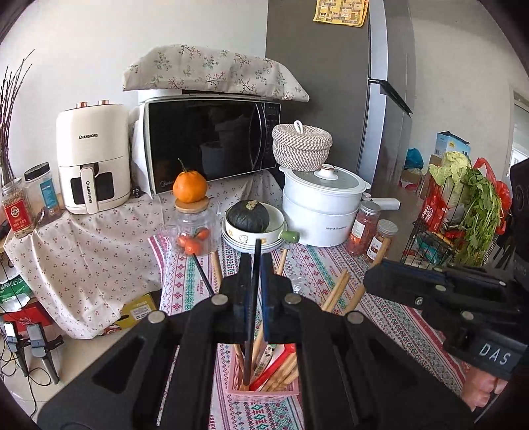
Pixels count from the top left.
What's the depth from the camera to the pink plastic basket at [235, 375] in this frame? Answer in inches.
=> 6.9 inches
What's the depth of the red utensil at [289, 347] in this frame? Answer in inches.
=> 6.7 inches
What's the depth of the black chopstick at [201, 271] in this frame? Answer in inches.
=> 16.2 inches
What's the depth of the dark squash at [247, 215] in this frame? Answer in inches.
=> 18.8 inches
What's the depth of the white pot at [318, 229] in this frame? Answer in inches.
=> 19.4 inches
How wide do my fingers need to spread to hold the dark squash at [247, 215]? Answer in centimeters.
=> 10.4 centimeters
